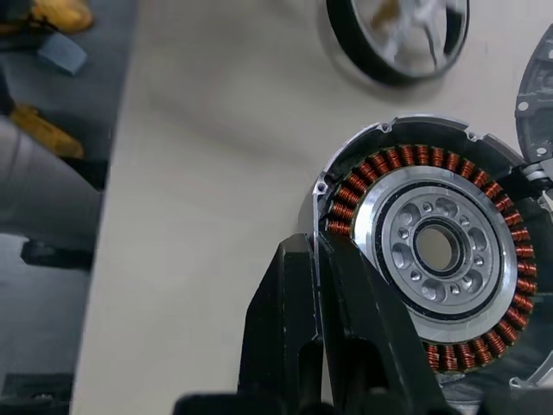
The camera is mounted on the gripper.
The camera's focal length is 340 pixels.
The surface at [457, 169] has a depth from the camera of 13.4 centimeters.
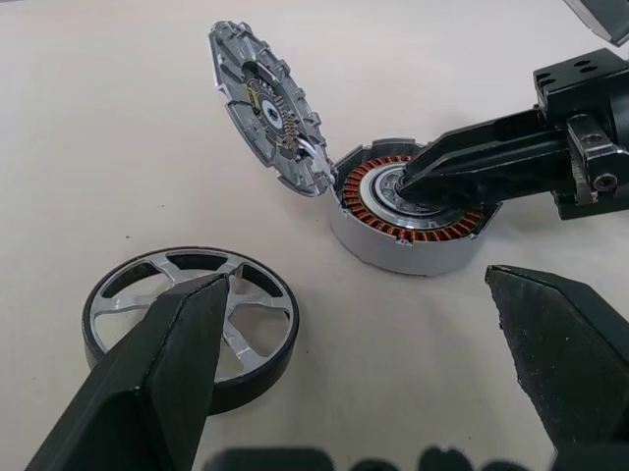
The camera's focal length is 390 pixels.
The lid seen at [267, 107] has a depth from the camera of 18.2 centimeters.
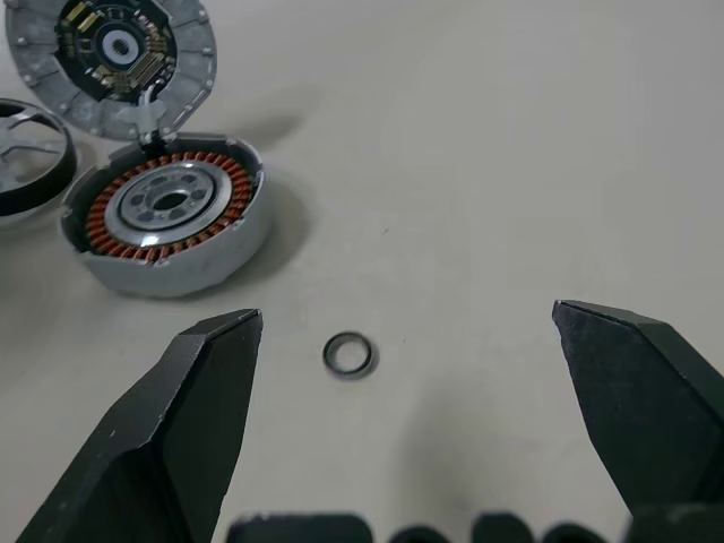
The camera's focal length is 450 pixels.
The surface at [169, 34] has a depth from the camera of 22.8 centimeters.
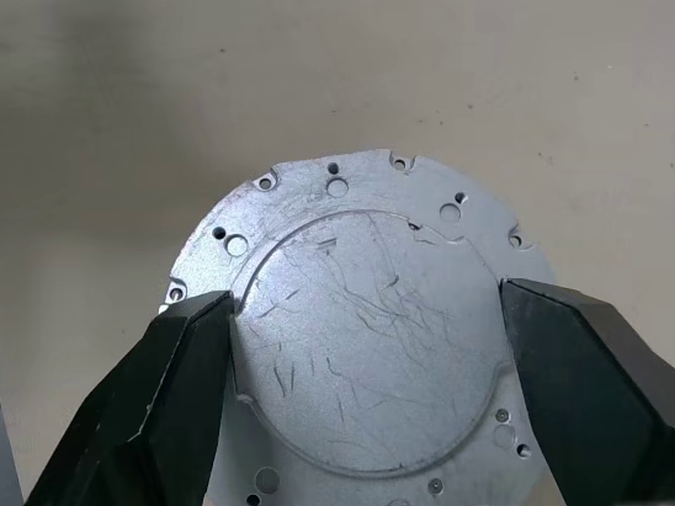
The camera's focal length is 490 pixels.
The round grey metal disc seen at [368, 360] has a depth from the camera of 9.6 centimeters.
